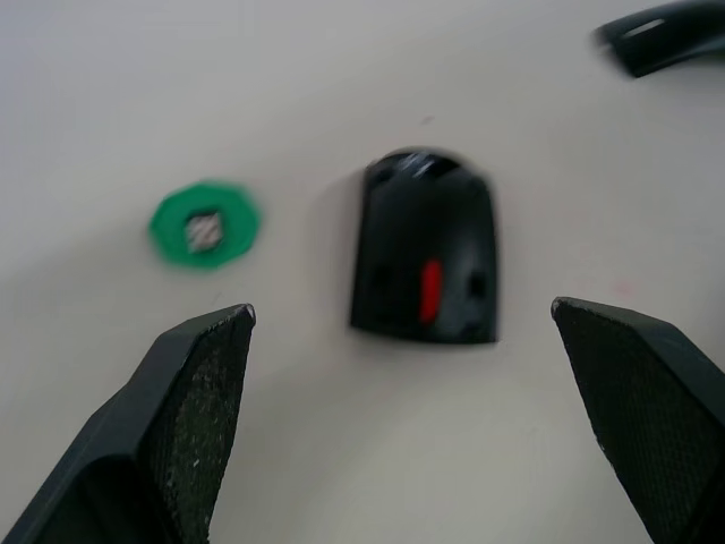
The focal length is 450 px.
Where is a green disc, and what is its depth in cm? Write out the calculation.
Pixel: (203, 223)
Opposite edges: (158, 248), (253, 201)
Apparent size = √((253 − 158)² + (248 − 201)²) = 106 px
Actual size ≈ 4.6 cm
Distance = focal length × actual size / apparent size = 450 × 4.6 / 106 = 19.5 cm
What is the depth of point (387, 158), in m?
0.206
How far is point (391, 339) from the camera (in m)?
0.162
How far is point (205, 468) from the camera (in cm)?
7.2
